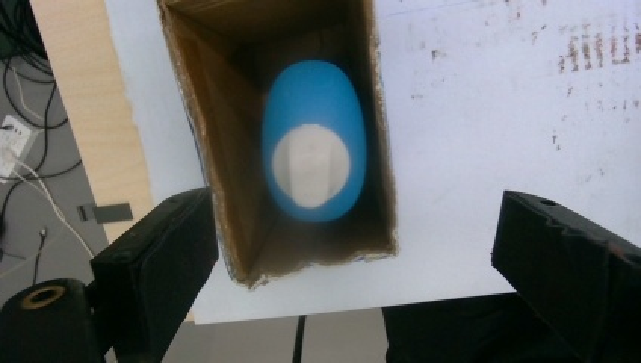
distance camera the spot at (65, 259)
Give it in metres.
1.150 metres from the camera.
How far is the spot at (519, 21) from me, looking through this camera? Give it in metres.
I'd estimate 0.295 metres.
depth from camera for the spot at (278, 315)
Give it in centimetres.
About 37.7 centimetres.
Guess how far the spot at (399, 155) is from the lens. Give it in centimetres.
It's 32.8 centimetres away.
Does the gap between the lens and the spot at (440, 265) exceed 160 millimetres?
Yes
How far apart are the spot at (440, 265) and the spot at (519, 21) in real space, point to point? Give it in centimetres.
About 24.7 centimetres, straight-line.
